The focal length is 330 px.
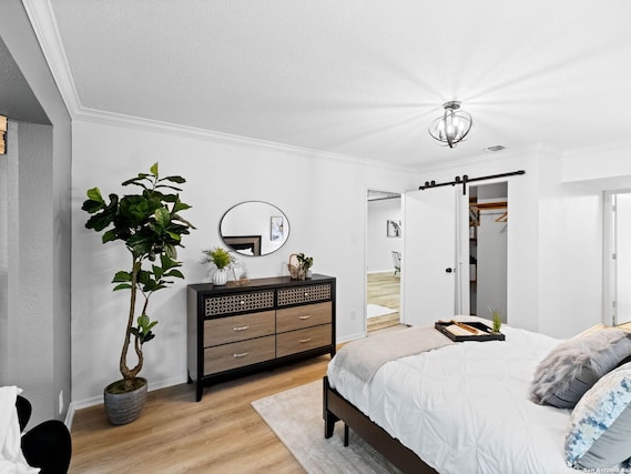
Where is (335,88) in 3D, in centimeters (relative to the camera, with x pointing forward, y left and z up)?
(237, -14, 106)

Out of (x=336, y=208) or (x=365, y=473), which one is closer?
(x=365, y=473)

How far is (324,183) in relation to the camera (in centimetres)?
425

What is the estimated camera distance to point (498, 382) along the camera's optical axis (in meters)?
1.79

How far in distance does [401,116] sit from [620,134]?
2.45 metres

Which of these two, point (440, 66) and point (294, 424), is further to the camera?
point (294, 424)

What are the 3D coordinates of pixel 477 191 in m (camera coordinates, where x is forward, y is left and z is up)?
(5.31, -2.61, 0.73)

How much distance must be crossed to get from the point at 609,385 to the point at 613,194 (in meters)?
4.80

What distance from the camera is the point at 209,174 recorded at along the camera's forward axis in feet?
11.3

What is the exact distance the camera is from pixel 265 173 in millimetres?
3789

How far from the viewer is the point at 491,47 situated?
1.79 meters

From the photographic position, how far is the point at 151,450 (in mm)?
2279

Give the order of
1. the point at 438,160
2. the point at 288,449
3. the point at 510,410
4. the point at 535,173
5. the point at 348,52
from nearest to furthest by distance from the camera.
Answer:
the point at 510,410
the point at 348,52
the point at 288,449
the point at 535,173
the point at 438,160

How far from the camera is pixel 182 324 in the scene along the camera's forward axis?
3.28m

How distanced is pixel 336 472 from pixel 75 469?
5.30 feet

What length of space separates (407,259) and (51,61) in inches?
175

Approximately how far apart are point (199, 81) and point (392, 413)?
7.91 feet

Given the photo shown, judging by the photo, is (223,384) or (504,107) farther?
(223,384)

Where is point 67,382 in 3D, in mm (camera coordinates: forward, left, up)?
(2617, 1904, -1115)

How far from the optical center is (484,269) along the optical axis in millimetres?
5048

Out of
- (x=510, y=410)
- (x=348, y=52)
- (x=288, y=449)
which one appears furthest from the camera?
(x=288, y=449)

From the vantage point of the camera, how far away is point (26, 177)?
201 centimetres

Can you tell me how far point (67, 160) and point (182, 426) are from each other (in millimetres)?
2210
